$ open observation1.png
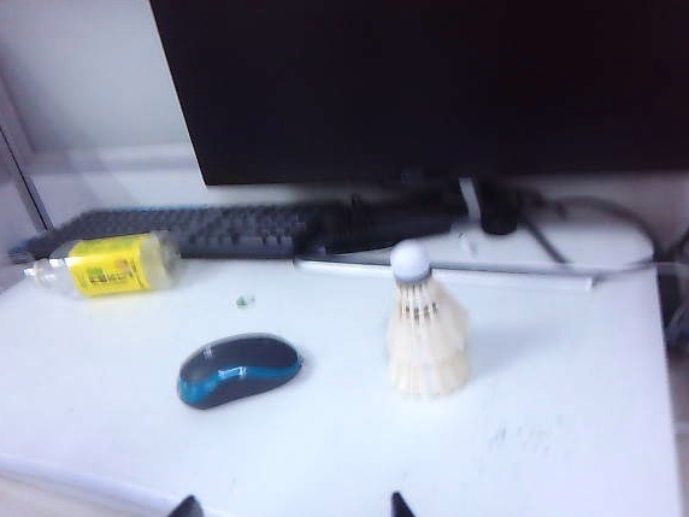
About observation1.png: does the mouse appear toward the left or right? left
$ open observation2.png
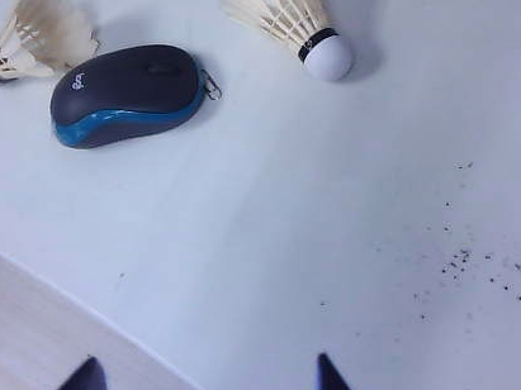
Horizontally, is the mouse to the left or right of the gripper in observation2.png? left
